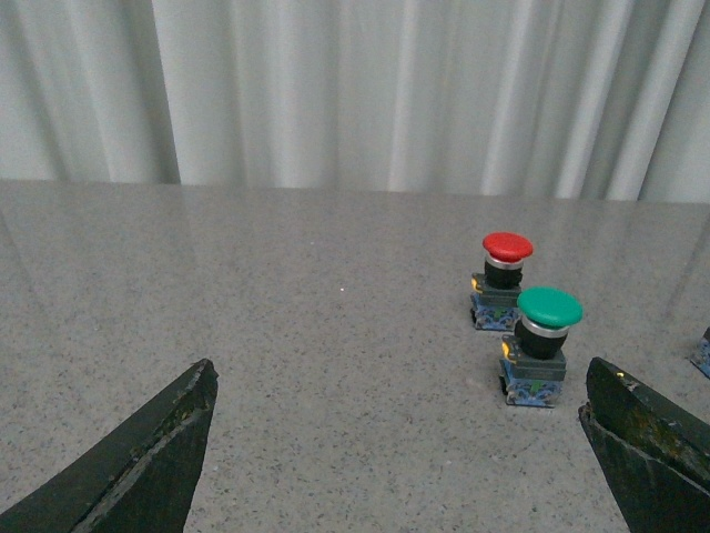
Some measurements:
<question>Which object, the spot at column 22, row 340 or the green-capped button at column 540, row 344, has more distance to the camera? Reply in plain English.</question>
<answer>Farther: the spot at column 22, row 340</answer>
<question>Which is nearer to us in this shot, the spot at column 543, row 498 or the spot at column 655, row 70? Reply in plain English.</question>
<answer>The spot at column 543, row 498 sits closer.</answer>
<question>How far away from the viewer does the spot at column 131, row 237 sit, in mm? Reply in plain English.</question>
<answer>519 mm.</answer>
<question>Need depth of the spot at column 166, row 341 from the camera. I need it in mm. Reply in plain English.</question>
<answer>The spot at column 166, row 341 sits about 351 mm away.</answer>
